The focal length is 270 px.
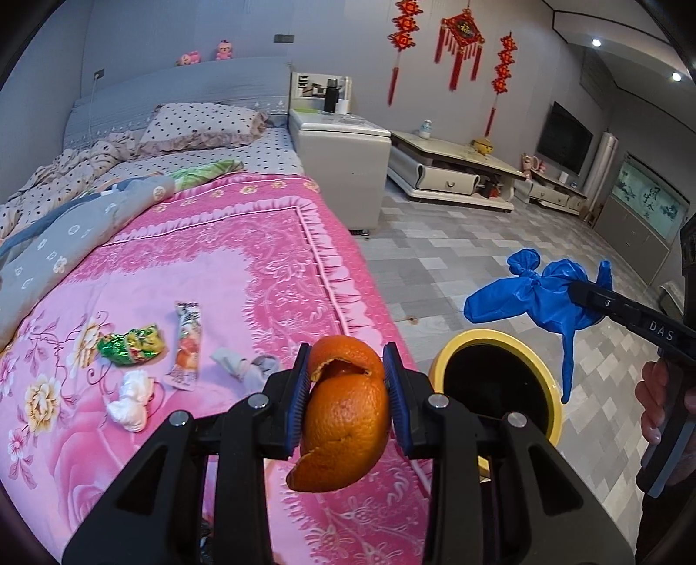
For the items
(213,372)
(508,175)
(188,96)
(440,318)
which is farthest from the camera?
(508,175)

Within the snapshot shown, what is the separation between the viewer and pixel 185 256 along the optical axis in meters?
0.437

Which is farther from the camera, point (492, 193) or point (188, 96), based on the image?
point (492, 193)

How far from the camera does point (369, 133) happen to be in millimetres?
1153

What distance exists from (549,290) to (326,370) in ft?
0.591

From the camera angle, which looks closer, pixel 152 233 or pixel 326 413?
pixel 326 413

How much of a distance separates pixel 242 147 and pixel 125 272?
3.537 feet

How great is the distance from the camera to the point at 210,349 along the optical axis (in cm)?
30.5

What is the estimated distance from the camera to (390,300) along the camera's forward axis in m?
1.152

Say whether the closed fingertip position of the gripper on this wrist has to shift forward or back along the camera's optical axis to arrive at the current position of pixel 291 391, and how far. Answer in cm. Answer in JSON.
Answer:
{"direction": "back", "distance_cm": 4.5}

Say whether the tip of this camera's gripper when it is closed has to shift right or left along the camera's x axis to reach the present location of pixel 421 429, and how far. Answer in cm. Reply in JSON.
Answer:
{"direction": "right", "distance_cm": 2.2}

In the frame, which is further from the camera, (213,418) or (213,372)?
(213,372)

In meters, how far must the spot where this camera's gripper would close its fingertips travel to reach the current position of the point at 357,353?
0.034

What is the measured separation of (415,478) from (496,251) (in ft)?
5.892

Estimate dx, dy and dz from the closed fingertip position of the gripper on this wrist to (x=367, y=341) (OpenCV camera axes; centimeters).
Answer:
(2.4, 4.3, 21.7)

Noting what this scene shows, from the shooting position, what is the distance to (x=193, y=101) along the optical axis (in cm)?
129.5

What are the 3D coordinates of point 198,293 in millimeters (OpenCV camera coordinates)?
(-235, 17, 371)

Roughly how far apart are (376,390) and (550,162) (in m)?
4.466

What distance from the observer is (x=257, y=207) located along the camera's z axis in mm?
576

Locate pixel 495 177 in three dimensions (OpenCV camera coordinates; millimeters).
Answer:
(1464, -1045, 2242)

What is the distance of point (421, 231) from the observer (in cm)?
167.3

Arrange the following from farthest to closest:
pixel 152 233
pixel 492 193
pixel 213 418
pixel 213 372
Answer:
pixel 492 193
pixel 152 233
pixel 213 372
pixel 213 418

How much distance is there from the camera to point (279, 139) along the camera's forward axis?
4.233ft

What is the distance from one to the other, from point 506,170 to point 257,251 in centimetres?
244.1

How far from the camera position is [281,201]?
0.598 m

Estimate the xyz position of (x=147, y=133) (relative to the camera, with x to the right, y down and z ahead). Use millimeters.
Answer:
(-1202, -887, 1062)

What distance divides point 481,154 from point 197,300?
9.277 ft
